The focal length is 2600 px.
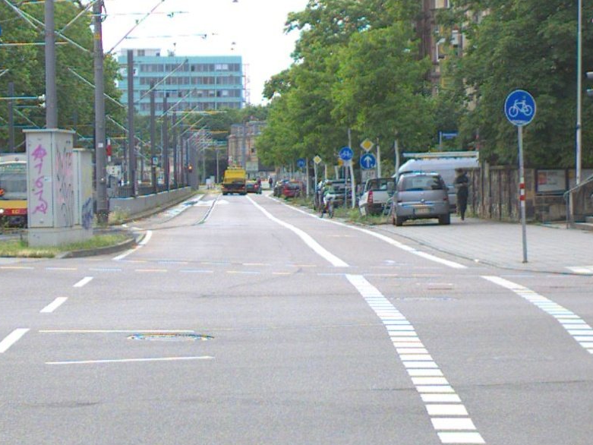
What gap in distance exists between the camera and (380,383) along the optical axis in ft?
62.0

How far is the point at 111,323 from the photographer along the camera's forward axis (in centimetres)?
2502

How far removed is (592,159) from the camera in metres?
78.0

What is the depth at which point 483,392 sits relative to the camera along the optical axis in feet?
59.1

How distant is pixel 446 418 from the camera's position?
16.4m

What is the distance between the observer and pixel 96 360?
20480 mm

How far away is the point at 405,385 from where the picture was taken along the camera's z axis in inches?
733
